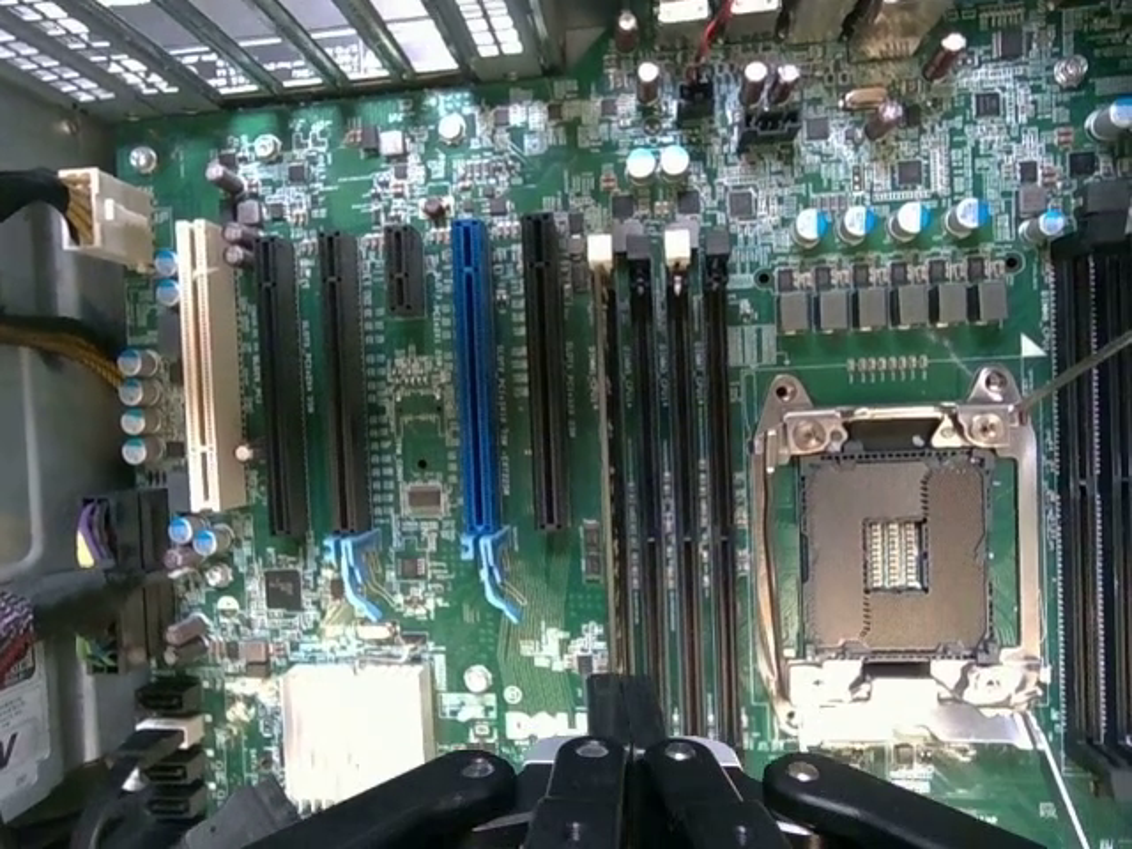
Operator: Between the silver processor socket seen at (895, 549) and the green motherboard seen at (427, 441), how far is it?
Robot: around 14.0 centimetres
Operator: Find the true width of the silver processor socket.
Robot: around 7.7 centimetres
